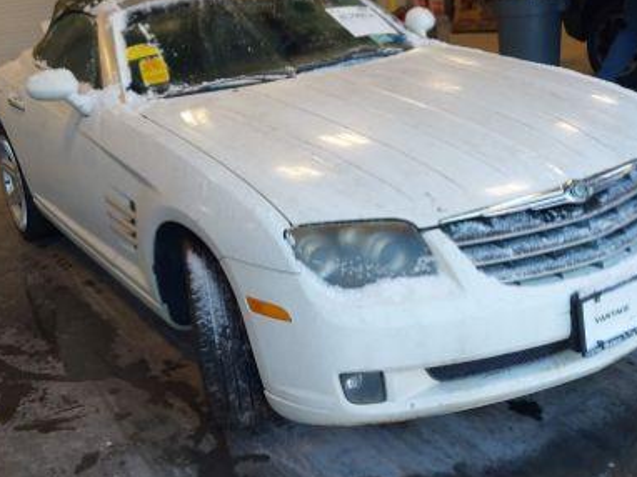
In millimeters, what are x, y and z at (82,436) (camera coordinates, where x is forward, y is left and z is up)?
(2503, 743, -622)

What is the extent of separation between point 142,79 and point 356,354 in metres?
1.47

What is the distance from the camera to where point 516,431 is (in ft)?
7.61

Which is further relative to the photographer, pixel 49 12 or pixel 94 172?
pixel 49 12

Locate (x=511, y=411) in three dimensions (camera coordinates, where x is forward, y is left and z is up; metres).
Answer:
(2.41, -0.56, -0.51)

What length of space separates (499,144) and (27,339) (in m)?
2.09

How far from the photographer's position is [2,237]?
4.60 metres

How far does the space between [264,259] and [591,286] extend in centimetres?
79

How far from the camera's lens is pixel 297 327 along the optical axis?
1926 millimetres

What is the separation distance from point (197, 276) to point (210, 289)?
6cm

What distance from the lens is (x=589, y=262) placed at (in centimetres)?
202

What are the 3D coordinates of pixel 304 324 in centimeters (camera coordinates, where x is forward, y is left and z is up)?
(191, 3, -20)

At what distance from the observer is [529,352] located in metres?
2.00

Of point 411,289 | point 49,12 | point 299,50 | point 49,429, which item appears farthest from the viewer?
point 49,12

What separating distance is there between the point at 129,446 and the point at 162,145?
91cm

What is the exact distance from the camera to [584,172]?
2115mm

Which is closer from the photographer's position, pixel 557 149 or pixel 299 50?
pixel 557 149

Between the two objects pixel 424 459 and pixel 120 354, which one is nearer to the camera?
pixel 424 459

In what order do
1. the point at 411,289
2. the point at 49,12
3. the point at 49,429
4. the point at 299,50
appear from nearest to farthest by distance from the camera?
the point at 411,289
the point at 49,429
the point at 299,50
the point at 49,12

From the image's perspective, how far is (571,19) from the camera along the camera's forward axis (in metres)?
6.50

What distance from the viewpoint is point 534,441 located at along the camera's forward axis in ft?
7.44

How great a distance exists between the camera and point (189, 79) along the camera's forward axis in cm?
289

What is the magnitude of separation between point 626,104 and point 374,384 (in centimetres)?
129
